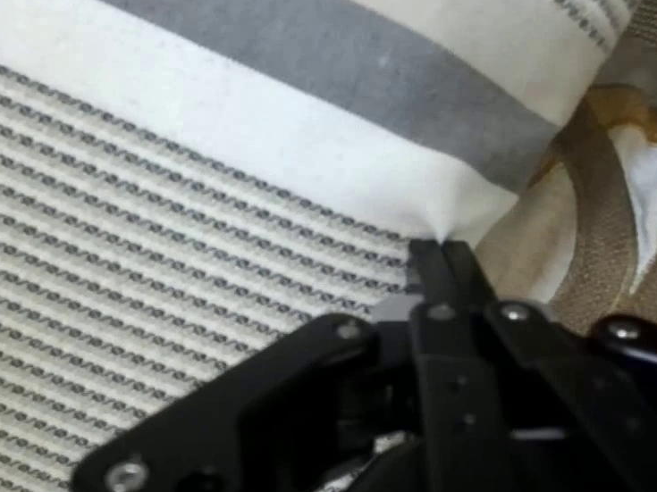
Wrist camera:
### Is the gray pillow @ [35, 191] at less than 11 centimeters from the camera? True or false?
false

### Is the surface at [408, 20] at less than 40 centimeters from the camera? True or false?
true

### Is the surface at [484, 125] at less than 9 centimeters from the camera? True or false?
false

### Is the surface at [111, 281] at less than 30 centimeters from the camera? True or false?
true

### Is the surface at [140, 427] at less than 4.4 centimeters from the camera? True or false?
false

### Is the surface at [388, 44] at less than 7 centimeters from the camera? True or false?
false

